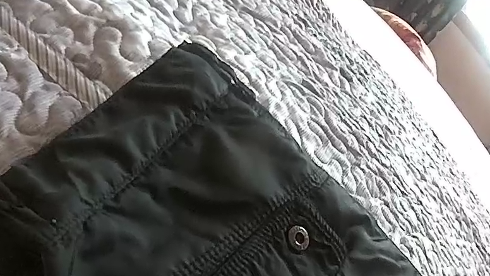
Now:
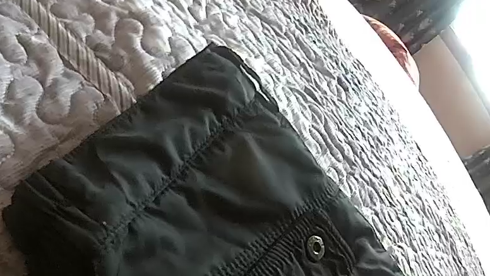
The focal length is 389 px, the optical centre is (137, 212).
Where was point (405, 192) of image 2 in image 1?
[419, 181]
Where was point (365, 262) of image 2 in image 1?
[360, 251]
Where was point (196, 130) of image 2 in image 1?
[161, 126]
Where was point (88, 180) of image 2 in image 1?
[42, 181]
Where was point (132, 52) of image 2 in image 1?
[109, 59]
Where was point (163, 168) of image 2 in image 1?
[123, 165]
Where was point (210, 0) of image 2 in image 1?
[197, 2]
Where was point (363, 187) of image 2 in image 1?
[370, 177]
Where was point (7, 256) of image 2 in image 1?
out of view
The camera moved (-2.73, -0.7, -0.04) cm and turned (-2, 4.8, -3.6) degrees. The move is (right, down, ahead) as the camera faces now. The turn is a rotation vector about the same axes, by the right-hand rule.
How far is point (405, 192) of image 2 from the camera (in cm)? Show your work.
Match in image 1: (419, 181)
Lens distortion: too large to triangulate
Estimated depth ≈ 40.4 cm
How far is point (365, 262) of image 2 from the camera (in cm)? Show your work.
Match in image 1: (360, 251)
Lens distortion: too large to triangulate
Estimated depth ≈ 18.8 cm
